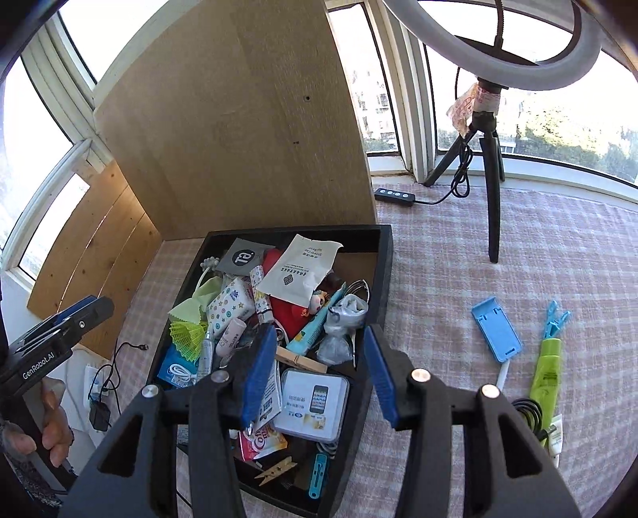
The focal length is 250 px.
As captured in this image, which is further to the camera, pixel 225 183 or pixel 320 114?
pixel 225 183

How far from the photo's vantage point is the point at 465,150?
0.242 metres

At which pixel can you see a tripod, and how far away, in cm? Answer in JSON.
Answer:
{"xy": [489, 132], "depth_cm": 19.9}

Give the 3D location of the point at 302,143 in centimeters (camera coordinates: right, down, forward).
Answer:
(-2.2, -15.6, 28.4)

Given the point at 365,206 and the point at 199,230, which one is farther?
the point at 199,230

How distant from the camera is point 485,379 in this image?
201 mm

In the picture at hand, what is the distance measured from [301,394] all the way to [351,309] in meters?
0.103

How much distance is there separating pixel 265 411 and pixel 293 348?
0.076 m

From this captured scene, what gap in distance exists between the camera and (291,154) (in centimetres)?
30.0

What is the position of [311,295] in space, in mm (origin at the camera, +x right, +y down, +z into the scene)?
(-9, 31, 257)

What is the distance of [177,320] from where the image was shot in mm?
302

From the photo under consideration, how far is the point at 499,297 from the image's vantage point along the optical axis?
24.1 cm

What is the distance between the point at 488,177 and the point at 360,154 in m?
0.160

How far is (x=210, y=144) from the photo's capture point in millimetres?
317

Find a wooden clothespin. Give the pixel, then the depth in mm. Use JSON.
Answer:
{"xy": [301, 361], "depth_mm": 240}

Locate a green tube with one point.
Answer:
(548, 371)

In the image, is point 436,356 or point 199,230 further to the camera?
point 199,230

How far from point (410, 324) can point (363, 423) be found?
4.93 inches

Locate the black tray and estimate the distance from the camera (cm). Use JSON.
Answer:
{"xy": [385, 275], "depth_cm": 26.7}

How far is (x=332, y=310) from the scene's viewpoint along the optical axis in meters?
0.250

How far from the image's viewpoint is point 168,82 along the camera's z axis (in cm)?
24.1

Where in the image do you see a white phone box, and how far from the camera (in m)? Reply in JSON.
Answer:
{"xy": [313, 403], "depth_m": 0.204}

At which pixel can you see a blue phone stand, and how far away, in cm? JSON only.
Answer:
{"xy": [497, 329], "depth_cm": 21.9}
